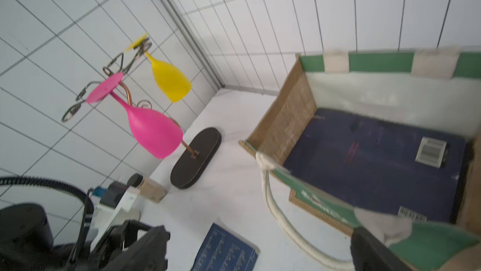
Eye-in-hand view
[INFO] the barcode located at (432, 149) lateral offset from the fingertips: right 237 millimetres
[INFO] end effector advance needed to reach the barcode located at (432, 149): 160 millimetres
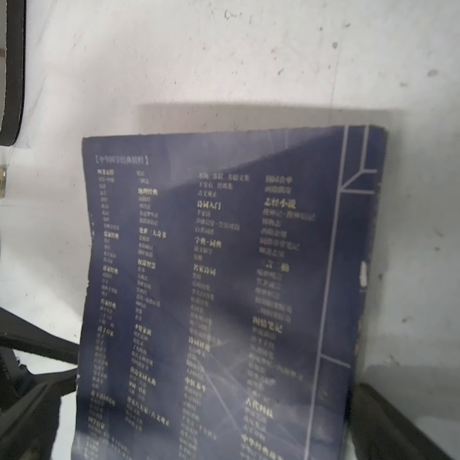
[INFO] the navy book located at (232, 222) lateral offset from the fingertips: right 9 millimetres
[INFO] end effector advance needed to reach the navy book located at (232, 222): 34 millimetres
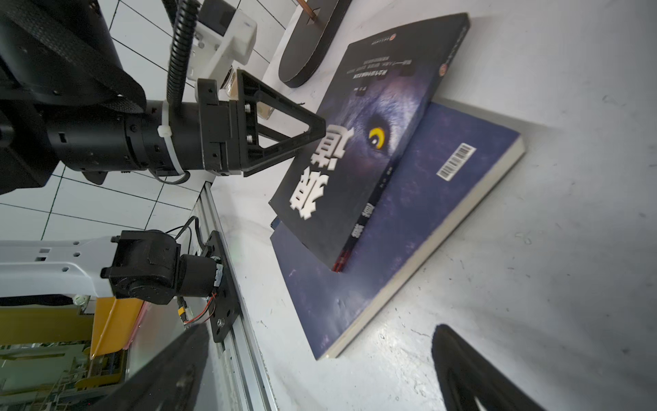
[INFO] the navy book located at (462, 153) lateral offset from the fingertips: right 92 millimetres
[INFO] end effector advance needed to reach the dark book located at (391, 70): 170 millimetres
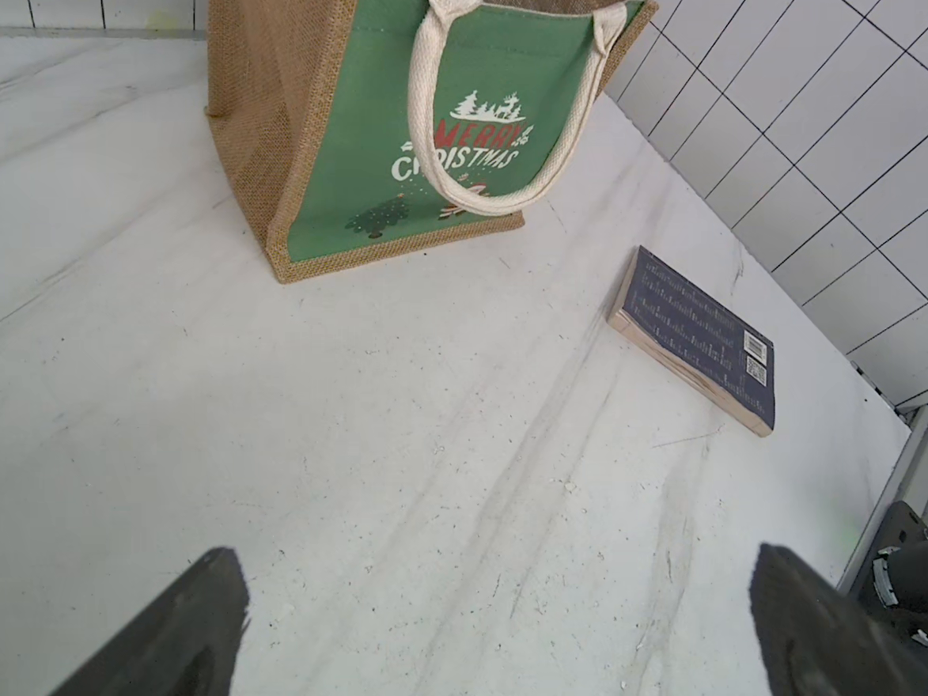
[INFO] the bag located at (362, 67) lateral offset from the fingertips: left 66 millimetres
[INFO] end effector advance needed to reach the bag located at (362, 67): 238 millimetres
